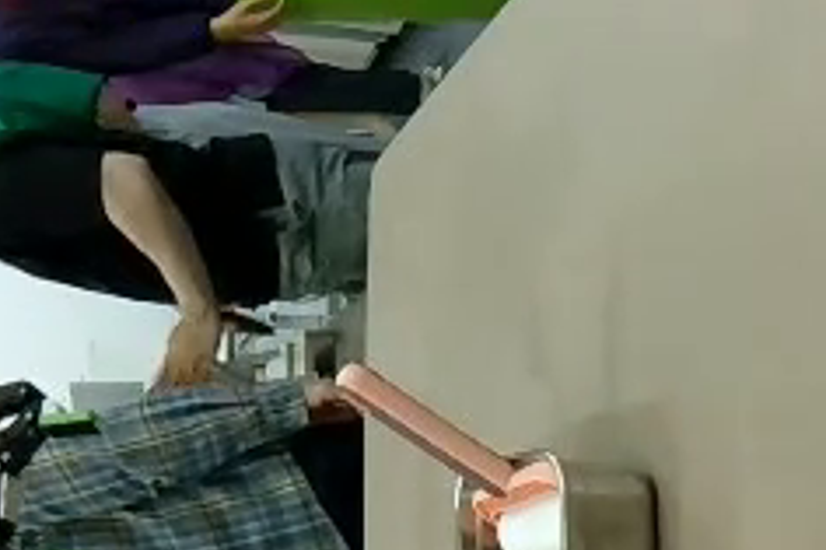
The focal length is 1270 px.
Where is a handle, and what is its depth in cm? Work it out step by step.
Location: (376, 394)
Edge pixels: (340, 372), (506, 482)
Apparent size = √((506 - 340)² + (482 - 372)²) = 199 px
Physical size ≈ 10.7 cm
Distance = focal length · physical size / apparent size = 1270 · 10.7 / 199 = 68.3 cm
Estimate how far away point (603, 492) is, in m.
0.62
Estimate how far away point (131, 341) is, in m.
4.88
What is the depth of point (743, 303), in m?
0.58
